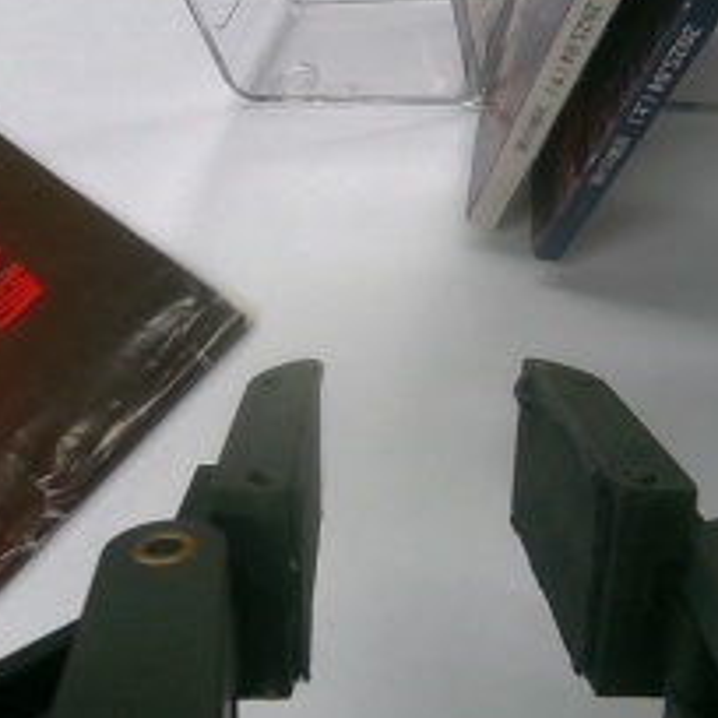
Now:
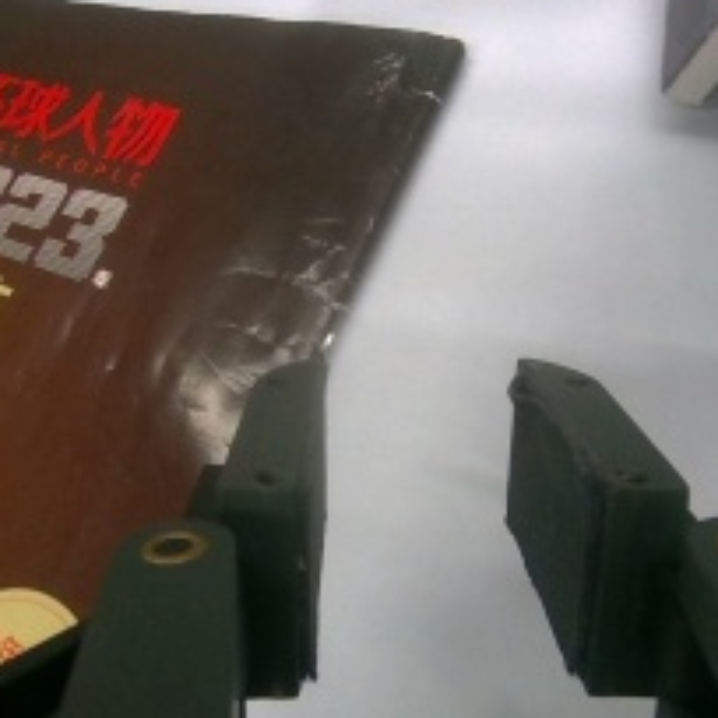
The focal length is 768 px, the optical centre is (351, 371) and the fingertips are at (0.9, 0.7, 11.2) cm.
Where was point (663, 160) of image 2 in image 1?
[470, 271]
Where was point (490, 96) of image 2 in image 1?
[348, 221]
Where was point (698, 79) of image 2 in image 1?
[489, 209]
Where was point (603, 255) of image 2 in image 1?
[422, 345]
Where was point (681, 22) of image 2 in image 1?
[477, 169]
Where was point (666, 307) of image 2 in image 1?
[467, 384]
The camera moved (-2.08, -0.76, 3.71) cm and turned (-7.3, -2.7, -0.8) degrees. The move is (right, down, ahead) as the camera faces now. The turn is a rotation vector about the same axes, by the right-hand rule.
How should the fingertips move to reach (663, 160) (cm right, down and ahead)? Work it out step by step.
Match in image 1: (470, 271)
Lens distortion: small
Without the rotation = (470, 271) rotated by (7.3, 2.7, 0.8) degrees = (513, 170)
Shift in x = 513 − 663 = -150 px
Pixels from centre = 513 − 351 = 162 px
Depth = (focal length × move right − pixels from centre × move ahead) ÷ shift = (768 × (-2.08) − 162 × 3.71) ÷ (-150) = (-1597.44 − 601.02) ÷ (-150) = -2198.46 ÷ (-150) = 14.7 cm
Right of the camera = (x − centre x) × depth ÷ focal length = (663 − 351) × 14.7 ÷ 768 = 6.0 cm
Down from the camera = (y − centre y) × depth ÷ focal length = (160 − 371) × 14.7 ÷ 768 = -4.0 cm
Offset = (right, down, depth) − fingertips = (6.0, -4.0, 14.7) − (0.9, 0.7, 11.2) = (5.1, -4.7, 3.5) cm
Would closing now pinch that exact spot? no
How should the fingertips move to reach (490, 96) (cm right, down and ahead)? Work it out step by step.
Match in image 1: (348, 221)
Lens distortion: small
Without the rotation = (348, 221) rotated by (7.3, 2.7, 0.8) degrees = (388, 116)
Shift in x = 388 − 490 = -102 px
Pixels from centre = 388 − 351 = 37 px
Depth = (focal length × move right − pixels from centre × move ahead) ÷ shift = (768 × (-2.08) − 37 × 3.71) ÷ (-102) = (-1597.44 − 137.27) ÷ (-102) = -1734.71 ÷ (-102) = 17.0 cm
Right of the camera = (x − centre x) × depth ÷ focal length = (490 − 351) × 17.0 ÷ 768 = 3.1 cm
Down from the camera = (y − centre y) × depth ÷ focal length = (96 − 371) × 17.0 ÷ 768 = -6.1 cm
Offset = (right, down, depth) − fingertips = (3.1, -6.1, 17.0) − (0.9, 0.7, 11.2) = (2.2, -6.8, 5.8) cm
Would closing now pinch that exact spot? no
